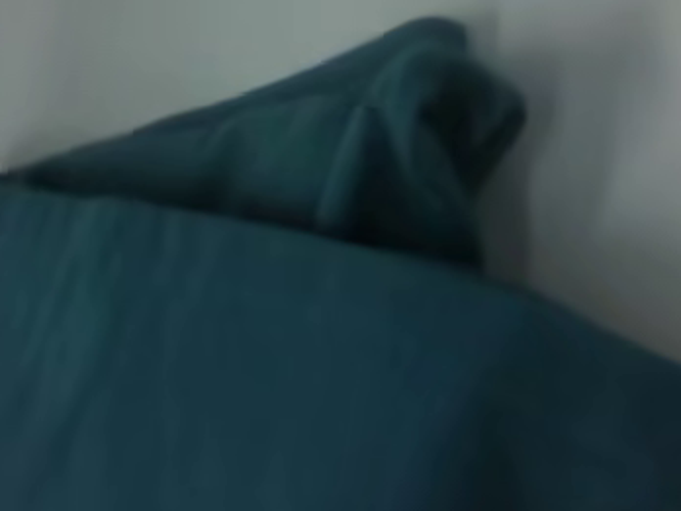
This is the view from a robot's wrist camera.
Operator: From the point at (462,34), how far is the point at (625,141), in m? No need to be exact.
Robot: 0.05
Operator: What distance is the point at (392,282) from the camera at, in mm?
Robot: 228
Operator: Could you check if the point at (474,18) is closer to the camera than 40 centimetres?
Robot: Yes
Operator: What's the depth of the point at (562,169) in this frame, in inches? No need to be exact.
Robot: 10
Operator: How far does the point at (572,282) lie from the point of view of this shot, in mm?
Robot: 255
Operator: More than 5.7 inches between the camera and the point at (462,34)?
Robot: Yes
